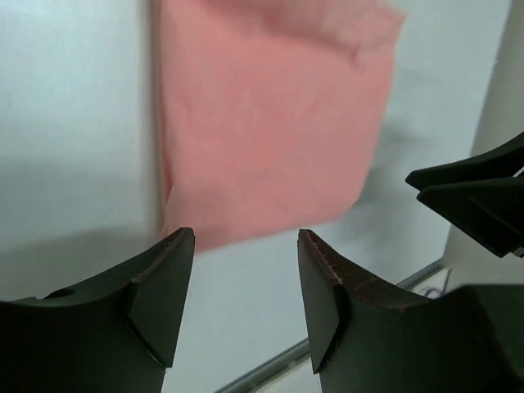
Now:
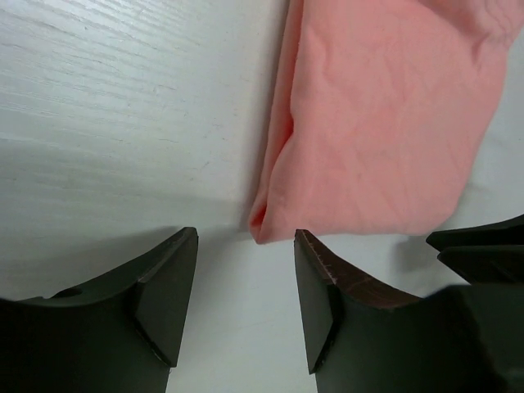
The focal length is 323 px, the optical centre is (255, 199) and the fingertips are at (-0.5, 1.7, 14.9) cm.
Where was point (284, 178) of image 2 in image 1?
[175, 217]
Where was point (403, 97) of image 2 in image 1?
[279, 121]
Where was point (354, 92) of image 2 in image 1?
[224, 133]
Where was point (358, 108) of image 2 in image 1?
[231, 144]
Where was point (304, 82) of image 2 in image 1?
[173, 140]
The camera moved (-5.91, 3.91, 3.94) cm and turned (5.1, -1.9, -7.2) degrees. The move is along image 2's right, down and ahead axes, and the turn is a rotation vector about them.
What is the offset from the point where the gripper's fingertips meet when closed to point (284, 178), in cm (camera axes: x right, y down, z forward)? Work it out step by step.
In image 1: (175, 217)
Lens distortion: small
Without the rotation = (175, 217) rotated by (-5.1, 1.9, 7.2) degrees = (182, 236)
Shift in x = 182 - 284 = -102 px
Pixels from centre = 182 - 255 = -73 px
Depth = (focal length * move right - pixels from centre * move ahead) / shift = (323 * (-5.91) - (-73) * 3.94) / (-102) = (-1908.93 - (-287.62)) / (-102) = -1621.31 / (-102) = 15.9 cm
Right of the camera = (x - centre x) * depth / focal length = (284 - 255) * 15.9 / 323 = 1.4 cm
Down from the camera = (y - centre y) * depth / focal length = (178 - 199) * 15.9 / 323 = -1.0 cm
Offset = (right, down, depth) - fingertips = (1.4, -1.0, 15.9) - (-0.5, 1.7, 14.9) = (1.9, -2.7, 1.0) cm
Between the fingers? no
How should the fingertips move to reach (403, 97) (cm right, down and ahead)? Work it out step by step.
In image 1: (279, 121)
Lens distortion: small
Without the rotation = (279, 121) rotated by (-5.1, 1.9, 7.2) degrees = (297, 155)
Shift in x = 297 - 403 = -106 px
Pixels from centre = 297 - 255 = 42 px
Depth = (focal length * move right - pixels from centre * move ahead) / shift = (323 * (-5.91) - 42 * 3.94) / (-106) = (-1908.93 - 165.48) / (-106) = -2074.41 / (-106) = 19.6 cm
Right of the camera: about 9.1 cm
Down from the camera: about -6.3 cm
Offset = (right, down, depth) - fingertips = (9.1, -6.3, 19.6) - (-0.5, 1.7, 14.9) = (9.6, -8.0, 4.7) cm
Between the fingers? no
